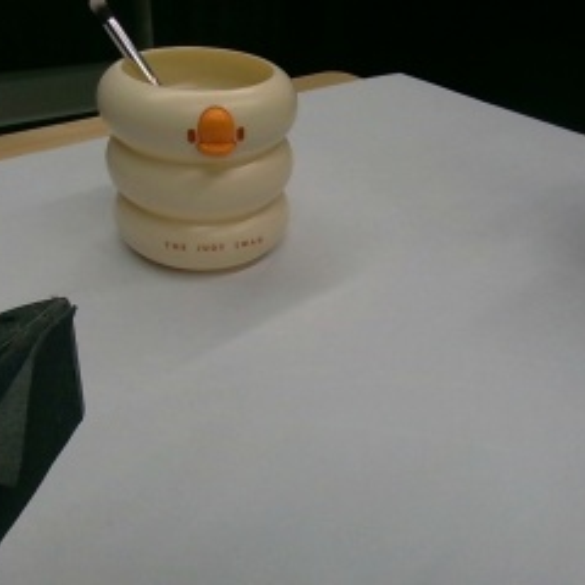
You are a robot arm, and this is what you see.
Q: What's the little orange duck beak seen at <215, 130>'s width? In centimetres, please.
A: Probably around 1.8 centimetres.
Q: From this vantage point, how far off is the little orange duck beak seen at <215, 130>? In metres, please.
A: The little orange duck beak seen at <215, 130> sits about 0.240 metres away.
